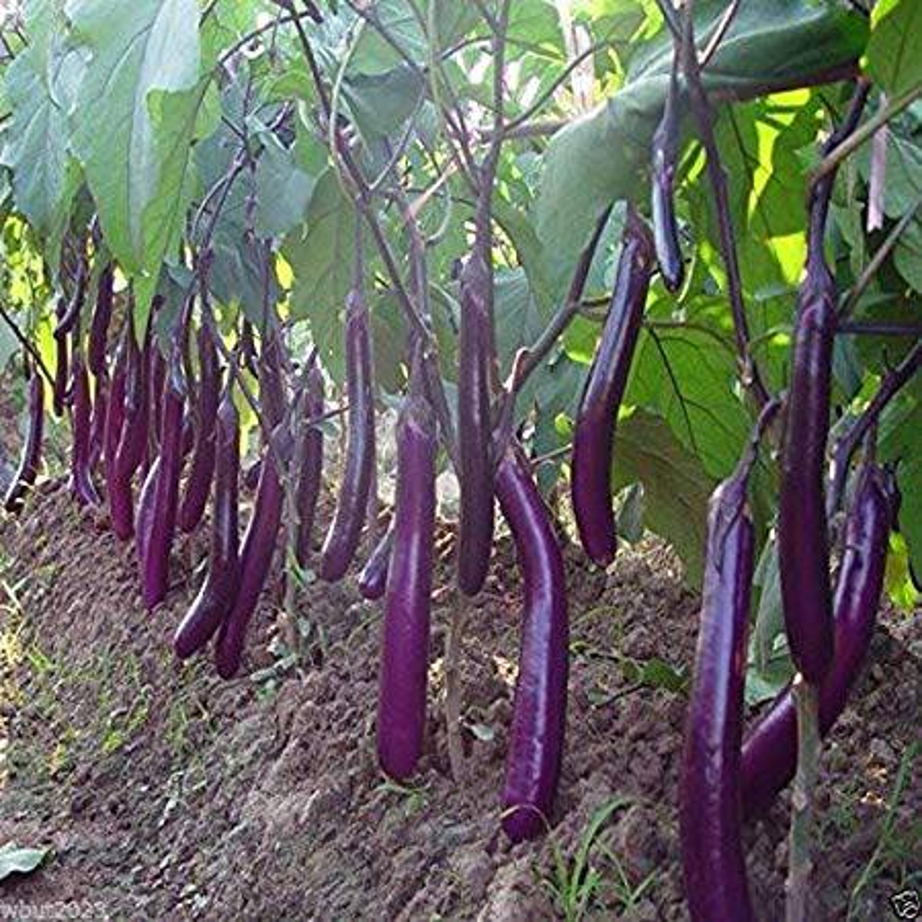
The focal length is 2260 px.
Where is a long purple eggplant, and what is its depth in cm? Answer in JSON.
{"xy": [808, 474], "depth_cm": 133.8}
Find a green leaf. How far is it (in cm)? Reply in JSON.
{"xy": [324, 267], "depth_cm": 198.6}
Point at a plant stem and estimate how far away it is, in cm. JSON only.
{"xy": [455, 689], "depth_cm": 188.6}
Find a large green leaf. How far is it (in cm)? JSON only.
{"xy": [664, 484], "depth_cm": 194.7}
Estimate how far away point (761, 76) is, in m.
1.406
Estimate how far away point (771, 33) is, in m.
1.406
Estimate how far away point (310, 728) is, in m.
2.190
